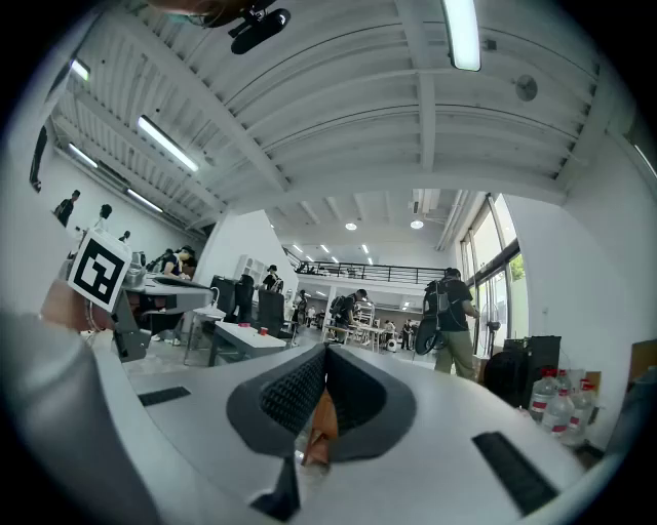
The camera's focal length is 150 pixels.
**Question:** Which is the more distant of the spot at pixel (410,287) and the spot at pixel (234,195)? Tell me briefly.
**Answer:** It's the spot at pixel (410,287).

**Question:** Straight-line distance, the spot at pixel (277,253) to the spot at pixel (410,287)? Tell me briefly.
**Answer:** Best guess: 570 centimetres.

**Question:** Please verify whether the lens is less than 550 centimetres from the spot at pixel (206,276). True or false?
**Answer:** true

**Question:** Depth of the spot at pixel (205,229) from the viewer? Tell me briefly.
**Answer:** Estimated at 407 centimetres.

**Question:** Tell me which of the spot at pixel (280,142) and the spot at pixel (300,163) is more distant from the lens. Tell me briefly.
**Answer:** the spot at pixel (300,163)

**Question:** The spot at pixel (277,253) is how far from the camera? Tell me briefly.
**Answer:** Somewhere near 520 centimetres.

